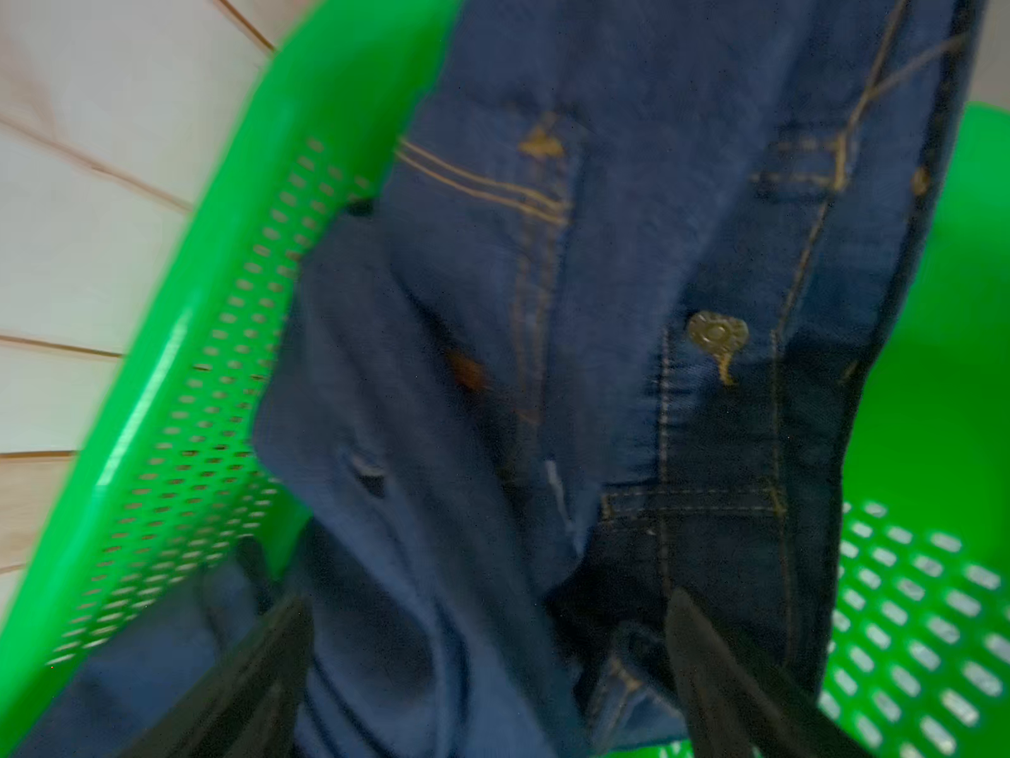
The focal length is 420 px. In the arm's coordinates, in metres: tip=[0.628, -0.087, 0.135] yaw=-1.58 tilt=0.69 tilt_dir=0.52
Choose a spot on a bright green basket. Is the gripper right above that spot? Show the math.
Bright green basket: pixel (989, 419)
Spot straight below the gripper: (532, 560)
Error right in the image ≈ 0.113 m
Error up in the image ≈ 0.040 m
Image right, in the arm's axes = (cos(yaw), sin(yaw)) = (cos(-1.58), sin(-1.58)) = (-0.009, -1.000)
Image up, in the arm's axes = (-sin(yaw), cos(yaw)) = (1.000, -0.009)
Move = error right * image right + error up * image up = 0.113 * (-0.009, -1.000) + 0.040 * (1.000, -0.009) = (0.039, -0.113) m
Goal = tip + move = (0.628, -0.087) + (0.039, -0.113) = (0.667, -0.200) m
Length of the move = sqrt(0.039^2 + (-0.113)^2) = 0.120 m
Lined up (within 0.02 m)? 0.120 >= 0.02, so no
